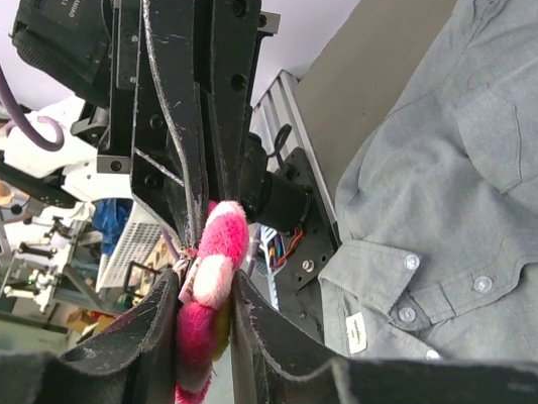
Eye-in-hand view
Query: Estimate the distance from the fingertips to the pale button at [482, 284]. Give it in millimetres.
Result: Estimated at 224 mm.
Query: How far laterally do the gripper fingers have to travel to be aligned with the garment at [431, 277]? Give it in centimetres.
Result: Close to 17.0 cm to the right.
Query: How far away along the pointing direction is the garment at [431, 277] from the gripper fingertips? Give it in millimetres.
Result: Looks like 82 mm.
